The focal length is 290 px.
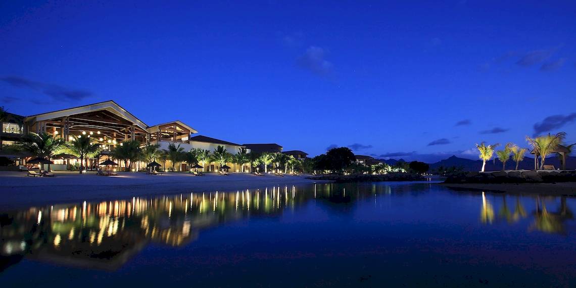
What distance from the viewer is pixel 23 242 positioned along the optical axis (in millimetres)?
10367

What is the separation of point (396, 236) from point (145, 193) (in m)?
26.5

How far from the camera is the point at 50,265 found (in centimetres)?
809

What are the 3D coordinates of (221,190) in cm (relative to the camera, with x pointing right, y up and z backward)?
(-885, -616, -3869)

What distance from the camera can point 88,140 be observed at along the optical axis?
43.5 m

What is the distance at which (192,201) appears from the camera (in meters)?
24.0

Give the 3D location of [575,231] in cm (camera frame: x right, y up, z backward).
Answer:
(1263, -385, -1276)

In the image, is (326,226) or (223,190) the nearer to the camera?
(326,226)

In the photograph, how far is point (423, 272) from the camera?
768 centimetres

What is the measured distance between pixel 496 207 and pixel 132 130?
6140cm

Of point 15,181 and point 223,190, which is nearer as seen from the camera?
point 15,181

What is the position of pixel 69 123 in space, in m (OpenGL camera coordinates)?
(-39.11, 3.75, -52.00)

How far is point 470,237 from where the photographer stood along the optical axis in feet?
39.3

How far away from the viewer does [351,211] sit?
65.0ft

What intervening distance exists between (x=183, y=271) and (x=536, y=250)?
1130 cm

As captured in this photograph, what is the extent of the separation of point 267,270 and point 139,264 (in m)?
3.62

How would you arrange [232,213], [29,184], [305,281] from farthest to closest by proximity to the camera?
[29,184], [232,213], [305,281]

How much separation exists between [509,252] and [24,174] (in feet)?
149

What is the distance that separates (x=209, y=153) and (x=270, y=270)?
65577mm

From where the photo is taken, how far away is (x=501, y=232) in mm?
12742

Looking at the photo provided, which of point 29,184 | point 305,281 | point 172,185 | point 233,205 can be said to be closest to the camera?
point 305,281

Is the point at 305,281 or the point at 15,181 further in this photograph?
the point at 15,181

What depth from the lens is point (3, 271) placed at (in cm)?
755
